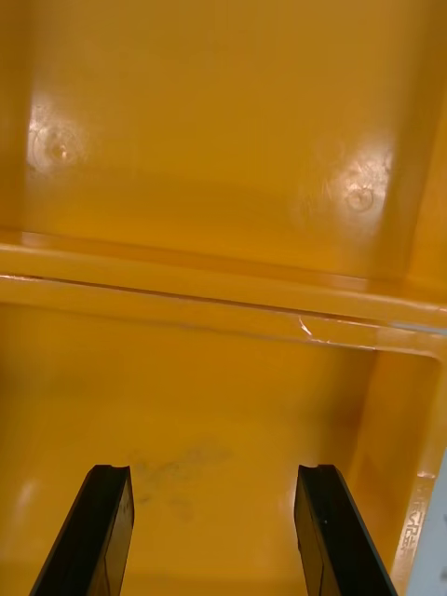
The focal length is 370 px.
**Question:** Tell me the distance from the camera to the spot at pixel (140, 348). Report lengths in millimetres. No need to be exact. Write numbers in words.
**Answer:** two hundred seventy millimetres

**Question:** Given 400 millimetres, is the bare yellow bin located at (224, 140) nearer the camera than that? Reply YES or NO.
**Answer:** YES

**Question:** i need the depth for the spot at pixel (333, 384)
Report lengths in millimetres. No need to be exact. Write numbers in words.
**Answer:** two hundred eighty-seven millimetres

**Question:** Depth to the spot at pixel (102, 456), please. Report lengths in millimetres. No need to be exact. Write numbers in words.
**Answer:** two hundred eighty-two millimetres

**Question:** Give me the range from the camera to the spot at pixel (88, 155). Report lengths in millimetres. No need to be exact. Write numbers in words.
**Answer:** two hundred forty-four millimetres

